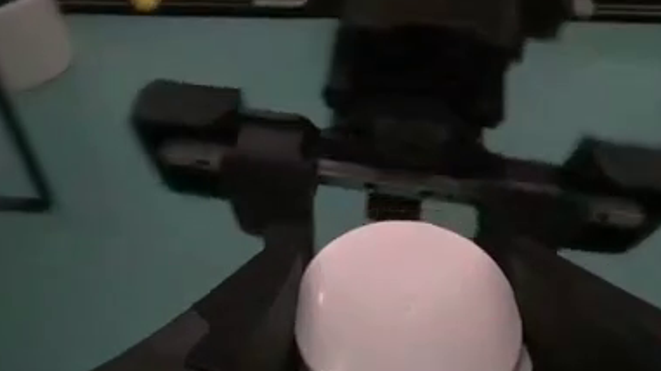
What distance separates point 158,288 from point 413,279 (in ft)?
0.842

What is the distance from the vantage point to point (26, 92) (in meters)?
0.479

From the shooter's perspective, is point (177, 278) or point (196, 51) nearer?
point (177, 278)

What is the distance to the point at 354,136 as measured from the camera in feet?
0.614

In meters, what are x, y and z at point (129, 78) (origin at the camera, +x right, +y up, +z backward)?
(-0.171, 0.091, -0.483)

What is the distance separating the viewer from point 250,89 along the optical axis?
46.0 cm

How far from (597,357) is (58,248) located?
344 millimetres

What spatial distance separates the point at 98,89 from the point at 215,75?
0.324 feet

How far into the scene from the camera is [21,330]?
0.309 meters

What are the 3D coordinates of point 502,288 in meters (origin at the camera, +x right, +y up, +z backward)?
(0.029, -0.017, -0.094)

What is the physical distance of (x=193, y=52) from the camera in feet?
1.664

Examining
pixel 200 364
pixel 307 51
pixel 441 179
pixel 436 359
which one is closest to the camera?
pixel 200 364

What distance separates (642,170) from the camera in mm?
165

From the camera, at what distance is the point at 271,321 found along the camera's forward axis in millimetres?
78

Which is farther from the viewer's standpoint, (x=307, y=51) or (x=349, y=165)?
(x=307, y=51)

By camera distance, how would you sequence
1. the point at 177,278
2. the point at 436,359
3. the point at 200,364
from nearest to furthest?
the point at 200,364, the point at 436,359, the point at 177,278

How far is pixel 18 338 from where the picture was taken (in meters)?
0.305

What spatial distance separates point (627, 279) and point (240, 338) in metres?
0.294

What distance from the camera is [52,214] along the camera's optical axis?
373 mm

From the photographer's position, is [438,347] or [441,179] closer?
[438,347]

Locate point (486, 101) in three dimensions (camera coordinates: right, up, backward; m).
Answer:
(0.050, 0.027, -0.178)

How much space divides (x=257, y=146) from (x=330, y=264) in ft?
0.281

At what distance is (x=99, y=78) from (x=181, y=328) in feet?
1.527
